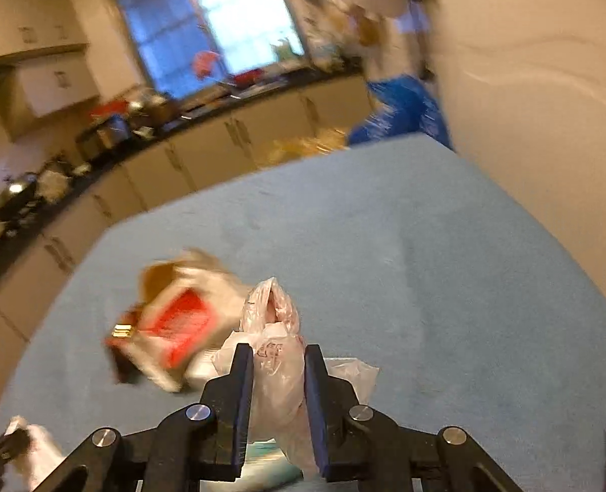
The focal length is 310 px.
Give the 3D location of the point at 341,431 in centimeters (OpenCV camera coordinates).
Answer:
(1.1, 4.7, 6.8)

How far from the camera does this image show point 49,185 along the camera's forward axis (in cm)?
127.7

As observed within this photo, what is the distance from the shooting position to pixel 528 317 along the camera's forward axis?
7.53 inches

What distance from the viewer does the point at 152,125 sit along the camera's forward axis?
1.737 meters

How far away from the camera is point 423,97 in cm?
70.3

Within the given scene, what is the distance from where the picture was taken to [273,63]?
1830 millimetres

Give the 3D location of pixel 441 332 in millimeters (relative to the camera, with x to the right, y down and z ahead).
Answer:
(105, 62, 209)

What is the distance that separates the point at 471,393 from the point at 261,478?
0.141 m

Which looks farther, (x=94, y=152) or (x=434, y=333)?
(x=94, y=152)

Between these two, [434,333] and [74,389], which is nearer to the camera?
[434,333]

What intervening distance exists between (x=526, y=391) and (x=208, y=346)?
0.230m

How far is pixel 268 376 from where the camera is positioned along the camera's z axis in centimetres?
11.1

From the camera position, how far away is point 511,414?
14.0 cm

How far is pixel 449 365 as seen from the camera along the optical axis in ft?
0.607

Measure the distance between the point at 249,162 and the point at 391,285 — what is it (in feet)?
4.835

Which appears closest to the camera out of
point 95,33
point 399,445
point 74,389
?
point 399,445

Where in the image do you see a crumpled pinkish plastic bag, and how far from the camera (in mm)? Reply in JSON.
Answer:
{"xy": [275, 313], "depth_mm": 148}

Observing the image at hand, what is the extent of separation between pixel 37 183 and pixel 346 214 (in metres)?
1.507
